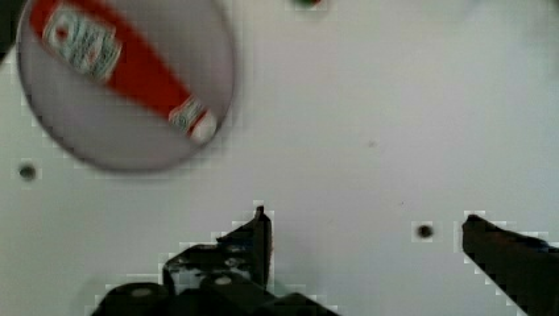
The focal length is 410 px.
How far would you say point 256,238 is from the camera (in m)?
0.130

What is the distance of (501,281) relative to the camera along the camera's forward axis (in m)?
0.142

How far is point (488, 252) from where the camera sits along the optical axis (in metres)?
0.151

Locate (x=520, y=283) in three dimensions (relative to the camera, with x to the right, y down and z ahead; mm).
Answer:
(75, 42, 131)

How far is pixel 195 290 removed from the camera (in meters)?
0.106

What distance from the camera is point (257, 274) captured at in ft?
0.376

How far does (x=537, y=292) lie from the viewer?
0.399 ft

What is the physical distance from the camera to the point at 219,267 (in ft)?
0.362

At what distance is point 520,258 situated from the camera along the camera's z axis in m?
0.131

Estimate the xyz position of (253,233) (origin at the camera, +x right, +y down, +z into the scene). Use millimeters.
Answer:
(-11, 26, 134)

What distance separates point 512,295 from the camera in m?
0.135

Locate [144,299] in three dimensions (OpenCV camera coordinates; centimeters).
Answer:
(-3.2, 3.3, 9.3)
